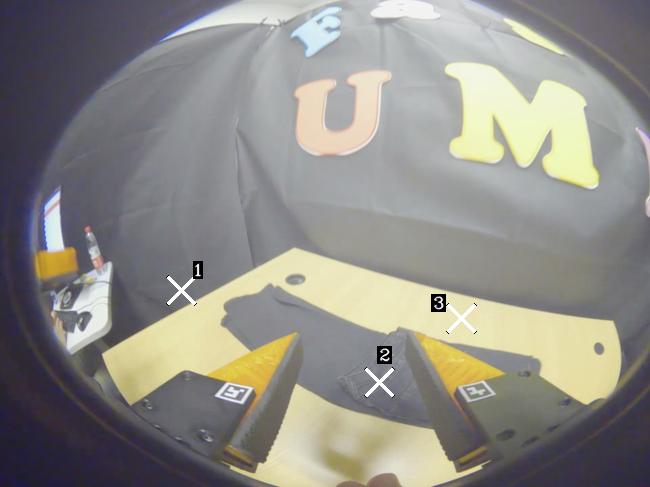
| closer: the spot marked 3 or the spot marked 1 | the spot marked 3 |
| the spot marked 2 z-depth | 9.1 in |
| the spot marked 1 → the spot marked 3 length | 39.7 in |
